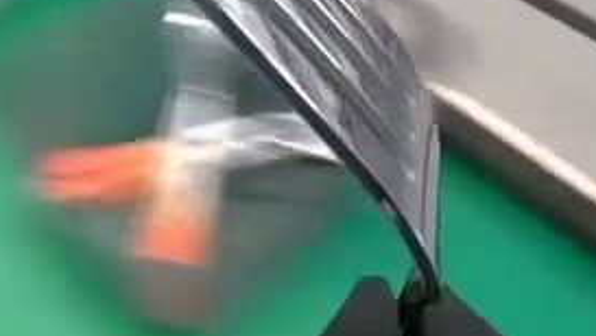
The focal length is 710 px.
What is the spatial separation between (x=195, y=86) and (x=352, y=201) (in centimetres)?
11.4

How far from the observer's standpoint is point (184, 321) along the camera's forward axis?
1.096ft

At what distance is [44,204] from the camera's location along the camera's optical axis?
14.71 inches

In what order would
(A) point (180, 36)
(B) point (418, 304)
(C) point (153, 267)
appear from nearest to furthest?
(B) point (418, 304) < (C) point (153, 267) < (A) point (180, 36)

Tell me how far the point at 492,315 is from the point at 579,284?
0.173 feet

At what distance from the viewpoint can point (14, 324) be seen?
0.329 metres

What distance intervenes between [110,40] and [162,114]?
0.079 meters

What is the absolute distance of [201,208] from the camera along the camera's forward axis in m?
0.368

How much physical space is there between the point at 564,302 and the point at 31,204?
0.278 m

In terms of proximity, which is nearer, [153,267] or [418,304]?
[418,304]

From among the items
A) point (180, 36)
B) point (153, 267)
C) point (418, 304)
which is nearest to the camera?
point (418, 304)

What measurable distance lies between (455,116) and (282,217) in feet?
0.385

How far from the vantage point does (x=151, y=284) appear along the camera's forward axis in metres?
0.346

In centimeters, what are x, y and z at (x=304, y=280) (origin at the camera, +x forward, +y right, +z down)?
(35.2, 0.4, 5.6)

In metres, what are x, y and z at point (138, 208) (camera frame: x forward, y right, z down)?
(0.373, -0.082, 0.021)

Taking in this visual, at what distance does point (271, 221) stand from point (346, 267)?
0.046 m

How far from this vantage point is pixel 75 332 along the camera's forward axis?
328mm

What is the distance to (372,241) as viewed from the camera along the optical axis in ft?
1.207

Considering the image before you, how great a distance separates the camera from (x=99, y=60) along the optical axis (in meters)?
0.444

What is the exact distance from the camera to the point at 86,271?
1.145 ft

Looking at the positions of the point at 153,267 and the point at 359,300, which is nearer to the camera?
the point at 359,300

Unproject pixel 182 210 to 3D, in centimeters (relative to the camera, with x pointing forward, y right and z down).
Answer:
(36.4, -5.8, 2.2)

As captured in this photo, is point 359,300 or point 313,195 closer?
point 359,300
